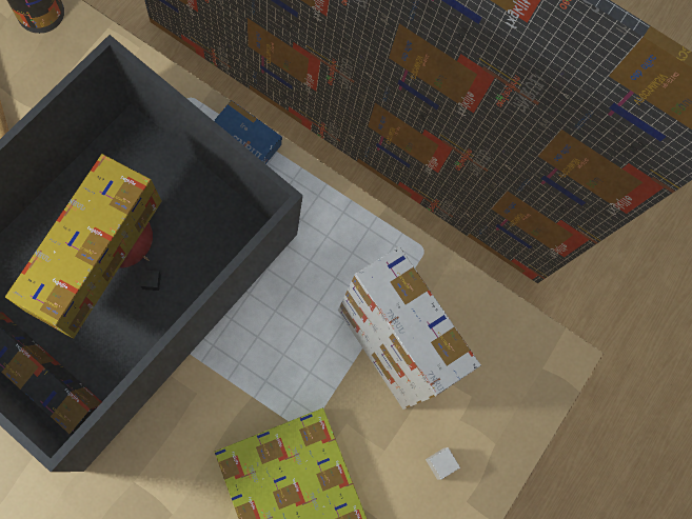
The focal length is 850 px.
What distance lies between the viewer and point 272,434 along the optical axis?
104.1cm

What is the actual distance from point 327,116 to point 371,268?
3.736ft

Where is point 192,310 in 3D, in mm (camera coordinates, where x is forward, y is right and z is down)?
(924, -167, 55)

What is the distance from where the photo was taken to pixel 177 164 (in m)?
1.14

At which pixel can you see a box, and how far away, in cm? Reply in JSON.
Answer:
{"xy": [85, 246], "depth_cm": 94.6}

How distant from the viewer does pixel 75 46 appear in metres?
1.17

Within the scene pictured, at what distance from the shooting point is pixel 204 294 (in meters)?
0.93

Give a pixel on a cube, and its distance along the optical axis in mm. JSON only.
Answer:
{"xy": [442, 463], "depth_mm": 1051}

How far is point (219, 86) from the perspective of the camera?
213.2 cm

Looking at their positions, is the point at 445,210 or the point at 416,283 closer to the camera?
the point at 416,283

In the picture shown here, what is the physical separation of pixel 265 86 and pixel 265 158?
978 millimetres

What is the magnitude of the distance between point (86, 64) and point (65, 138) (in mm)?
121

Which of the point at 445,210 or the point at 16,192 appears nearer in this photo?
the point at 16,192

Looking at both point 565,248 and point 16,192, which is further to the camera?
point 565,248

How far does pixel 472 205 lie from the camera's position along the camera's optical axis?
1.93 metres

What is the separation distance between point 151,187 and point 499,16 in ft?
2.00

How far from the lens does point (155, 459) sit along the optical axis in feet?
3.44

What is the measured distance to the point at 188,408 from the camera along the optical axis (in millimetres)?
1065

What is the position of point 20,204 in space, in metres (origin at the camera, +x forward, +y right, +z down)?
(1.083, -0.419, -0.070)
